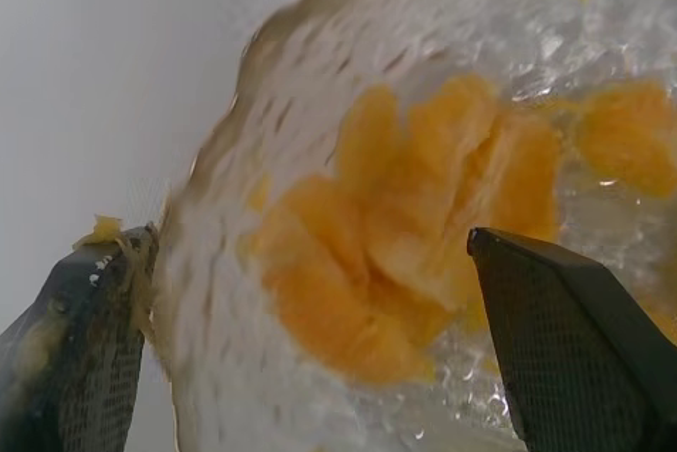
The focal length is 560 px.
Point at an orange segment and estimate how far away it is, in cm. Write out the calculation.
Pixel: (633, 137)
Opposite edges: (604, 92), (671, 194)
Size in pixels = sqrt((671 - 604)^2 + (194 - 92)^2) = 122 px
Actual size ≈ 3.2 cm
Distance = focal length * actual size / size in pixels = 560 * 3.2 / 122 = 14.7 cm
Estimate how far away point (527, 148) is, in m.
0.143
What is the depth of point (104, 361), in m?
0.074
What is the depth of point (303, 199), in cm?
14.4
